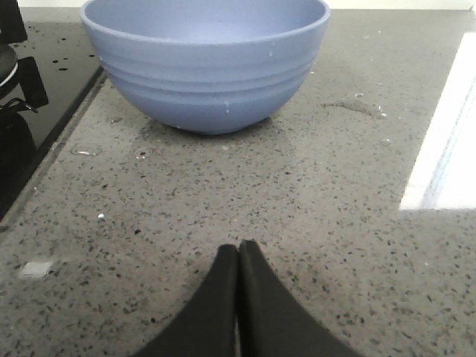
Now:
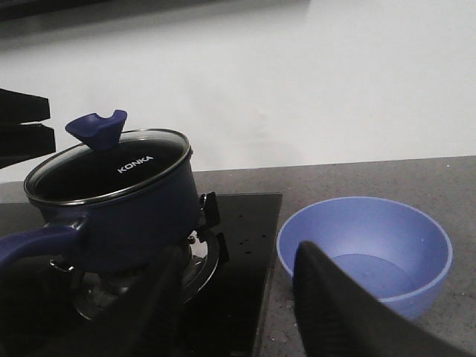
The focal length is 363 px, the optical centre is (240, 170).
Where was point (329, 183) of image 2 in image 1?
hidden
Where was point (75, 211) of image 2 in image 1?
out of view
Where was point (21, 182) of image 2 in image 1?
out of view
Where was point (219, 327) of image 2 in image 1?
out of view
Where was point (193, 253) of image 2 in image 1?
out of view
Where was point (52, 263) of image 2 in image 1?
out of view
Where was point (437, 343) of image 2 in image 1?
on the gripper
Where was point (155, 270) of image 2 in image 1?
on the gripper
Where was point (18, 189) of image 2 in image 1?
out of view
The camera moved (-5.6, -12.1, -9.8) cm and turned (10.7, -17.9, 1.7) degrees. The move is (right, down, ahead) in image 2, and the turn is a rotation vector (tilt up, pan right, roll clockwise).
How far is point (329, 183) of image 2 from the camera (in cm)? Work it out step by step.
In image 1: hidden, so can't triangulate
Estimated depth ≈ 57.7 cm
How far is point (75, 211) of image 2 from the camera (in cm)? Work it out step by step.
In image 1: out of view, so can't triangulate
Estimated depth ≈ 32.9 cm
